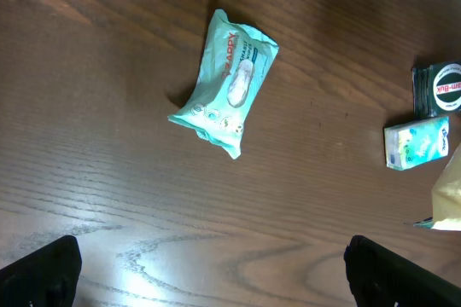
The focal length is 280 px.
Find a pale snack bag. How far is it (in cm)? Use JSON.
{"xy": [241, 50], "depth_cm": 25.3}
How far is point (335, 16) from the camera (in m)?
0.309
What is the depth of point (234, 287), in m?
0.323
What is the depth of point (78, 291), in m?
0.276
